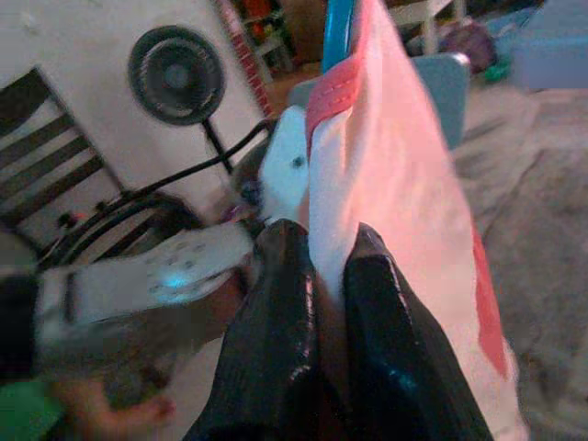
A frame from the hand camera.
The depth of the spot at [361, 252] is 0.071 m.
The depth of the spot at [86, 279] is 0.194 m.
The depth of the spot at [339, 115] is 0.087 m.
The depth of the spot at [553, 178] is 1.119 m.
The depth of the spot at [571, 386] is 0.786 m.
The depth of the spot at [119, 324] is 0.186 m.
